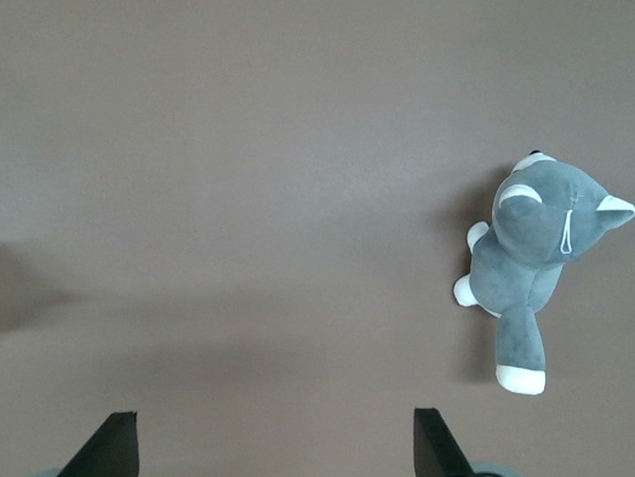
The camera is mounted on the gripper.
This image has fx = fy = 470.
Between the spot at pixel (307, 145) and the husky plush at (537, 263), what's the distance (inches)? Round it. 12 in.
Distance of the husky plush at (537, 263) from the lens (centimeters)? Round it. 52 cm.
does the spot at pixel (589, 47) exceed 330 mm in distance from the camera Yes.
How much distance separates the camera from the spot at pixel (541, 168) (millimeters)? 504 mm.
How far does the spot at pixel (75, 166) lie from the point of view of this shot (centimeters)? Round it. 60 cm.
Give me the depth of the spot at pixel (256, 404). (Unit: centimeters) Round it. 62 cm.
